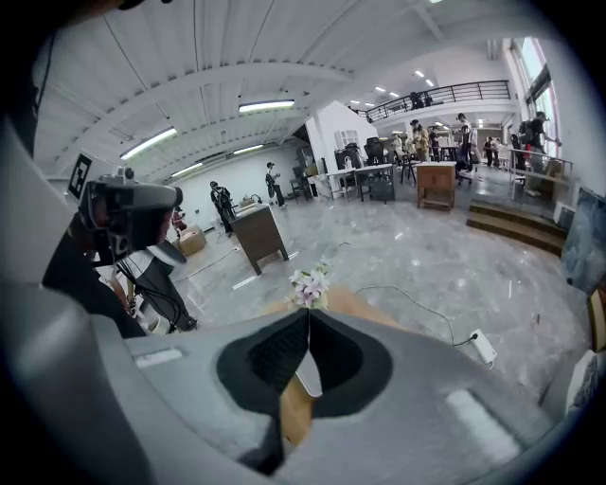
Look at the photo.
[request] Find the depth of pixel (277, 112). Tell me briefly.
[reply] Around 10.1 ft.
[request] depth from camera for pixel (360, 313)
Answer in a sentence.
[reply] Its depth is about 1.7 ft.
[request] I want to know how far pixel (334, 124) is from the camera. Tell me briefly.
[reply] About 13.2 ft.
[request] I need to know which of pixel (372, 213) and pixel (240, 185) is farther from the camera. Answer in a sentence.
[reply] Pixel (240, 185) is more distant.
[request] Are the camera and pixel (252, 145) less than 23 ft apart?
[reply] Yes.
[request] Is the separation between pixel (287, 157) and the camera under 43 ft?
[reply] Yes.
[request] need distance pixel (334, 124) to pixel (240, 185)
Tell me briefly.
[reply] About 13.8 ft.
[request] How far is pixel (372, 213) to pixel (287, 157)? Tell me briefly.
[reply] Around 15.1 ft.
